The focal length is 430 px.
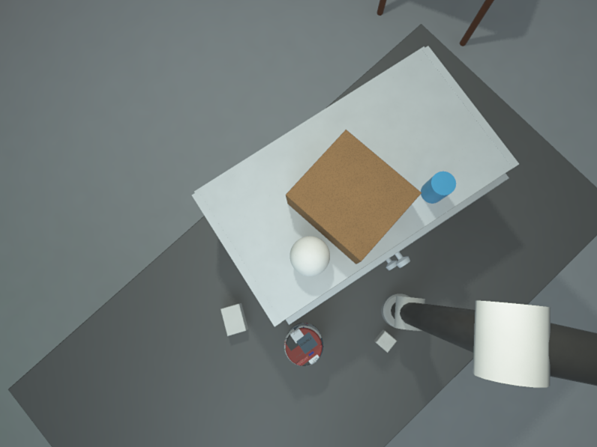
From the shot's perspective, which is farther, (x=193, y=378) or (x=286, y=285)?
(x=193, y=378)

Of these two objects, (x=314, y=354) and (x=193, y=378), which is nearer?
(x=314, y=354)

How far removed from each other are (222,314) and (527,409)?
52.24 inches

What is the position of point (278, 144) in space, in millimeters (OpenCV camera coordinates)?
(-36, -144, 786)

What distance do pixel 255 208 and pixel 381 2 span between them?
1422 millimetres

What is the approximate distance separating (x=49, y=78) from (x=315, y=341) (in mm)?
1728

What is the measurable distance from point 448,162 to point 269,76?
1.25 meters

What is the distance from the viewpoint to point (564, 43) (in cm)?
183.2

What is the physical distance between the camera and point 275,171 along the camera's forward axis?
2.552 ft

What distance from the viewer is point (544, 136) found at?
1.77m

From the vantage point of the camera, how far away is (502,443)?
5.226 ft

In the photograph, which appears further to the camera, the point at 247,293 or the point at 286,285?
the point at 247,293

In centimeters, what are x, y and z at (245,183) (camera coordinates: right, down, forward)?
(-9.6, -7.2, 77.6)

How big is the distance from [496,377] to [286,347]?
1.835 ft

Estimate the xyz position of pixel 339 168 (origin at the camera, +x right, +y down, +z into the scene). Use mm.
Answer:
(66, -89, 698)

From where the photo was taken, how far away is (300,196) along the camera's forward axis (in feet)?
2.27

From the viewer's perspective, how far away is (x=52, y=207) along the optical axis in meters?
1.77

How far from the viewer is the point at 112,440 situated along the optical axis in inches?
36.64

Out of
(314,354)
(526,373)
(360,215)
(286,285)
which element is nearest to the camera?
(526,373)

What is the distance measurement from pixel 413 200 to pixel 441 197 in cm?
5.8

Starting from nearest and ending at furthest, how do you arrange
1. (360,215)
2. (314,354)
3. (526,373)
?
1. (526,373)
2. (360,215)
3. (314,354)

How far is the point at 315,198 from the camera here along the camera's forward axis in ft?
2.27

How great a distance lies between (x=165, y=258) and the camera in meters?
0.99
